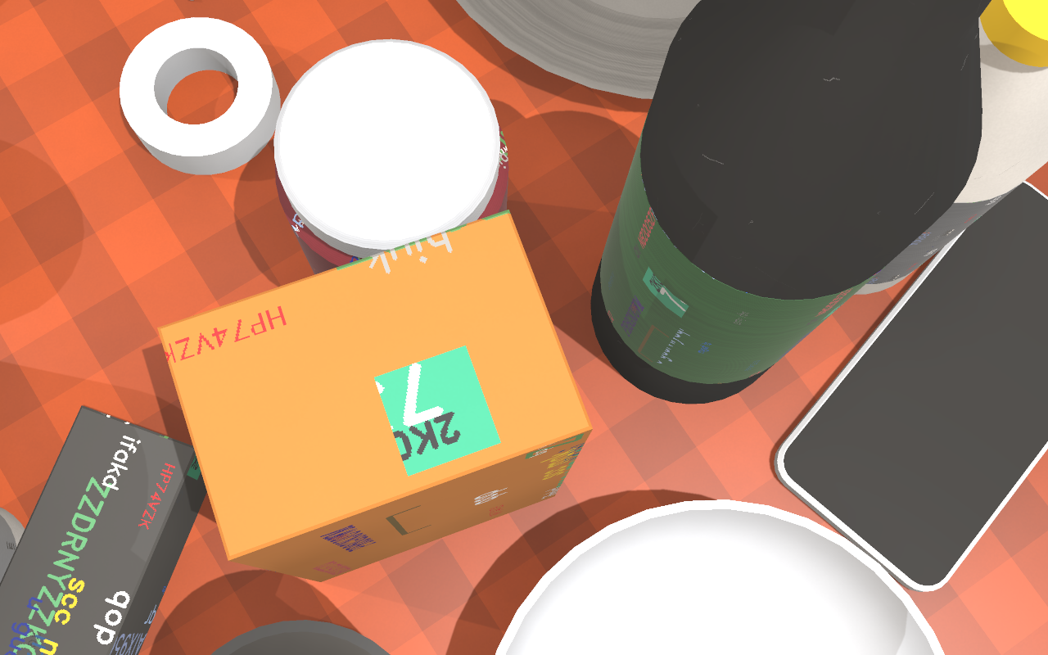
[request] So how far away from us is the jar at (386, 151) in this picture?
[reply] 12.9 inches
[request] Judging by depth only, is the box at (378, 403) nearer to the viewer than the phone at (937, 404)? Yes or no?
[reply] yes
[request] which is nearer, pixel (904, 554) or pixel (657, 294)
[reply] pixel (657, 294)
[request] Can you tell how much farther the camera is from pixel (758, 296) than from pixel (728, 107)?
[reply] 2.0 inches
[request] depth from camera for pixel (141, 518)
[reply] 15.6 inches
